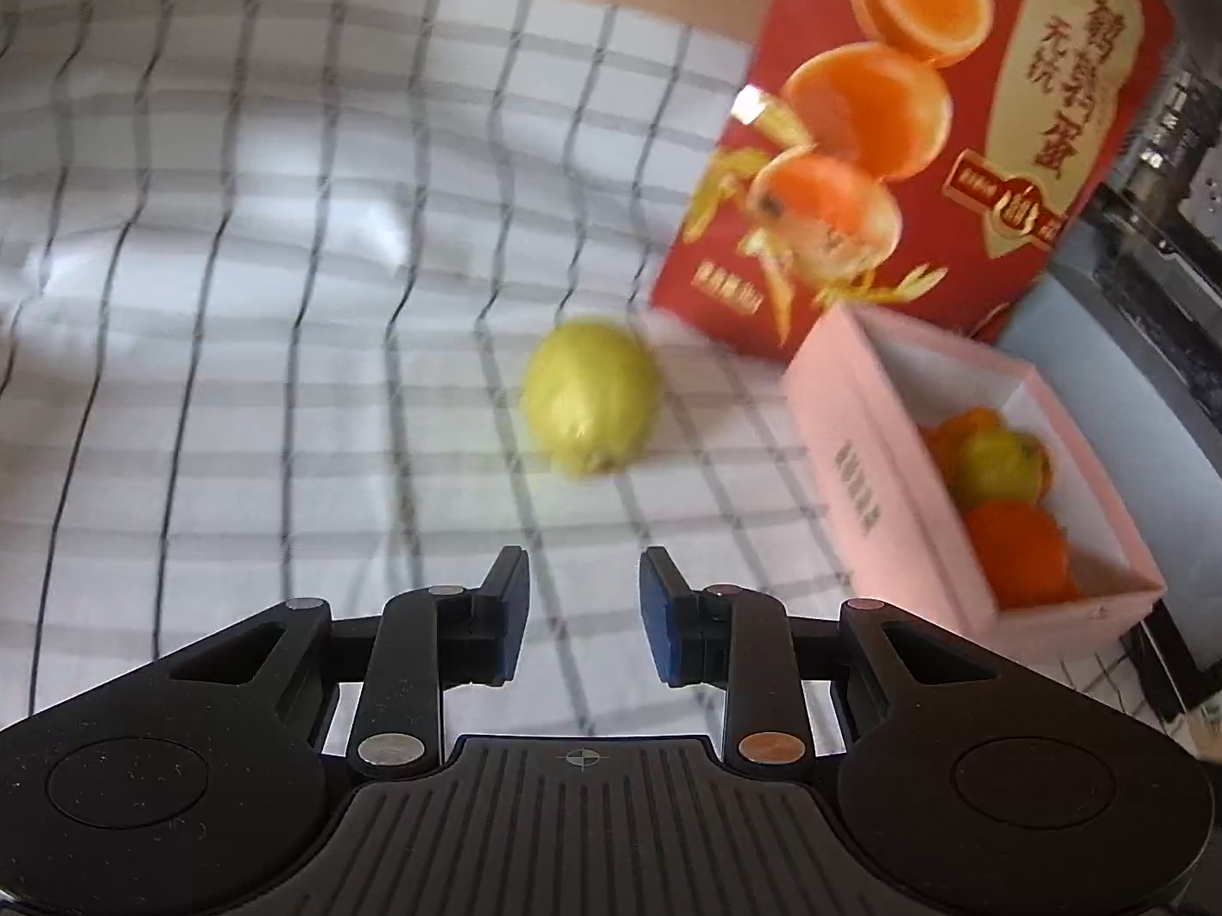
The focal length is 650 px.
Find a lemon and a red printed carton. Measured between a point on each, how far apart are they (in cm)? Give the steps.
Lemon: pixel (592, 408), depth: about 25.3 cm
Red printed carton: pixel (916, 96), depth: about 27.2 cm
Difference in the image plane: about 23.2 cm
Depth difference = 27.2 - 25.3 = 1.9 cm
Distance = sqrt(difference in the image plane^2 + depth difference^2) = sqrt(23.2^2 + 1.9^2) = 23.3 cm
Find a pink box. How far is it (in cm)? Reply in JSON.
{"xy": [864, 467], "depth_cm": 28.8}
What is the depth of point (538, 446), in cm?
28.7
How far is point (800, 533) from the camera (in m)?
0.295
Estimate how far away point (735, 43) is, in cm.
33.3
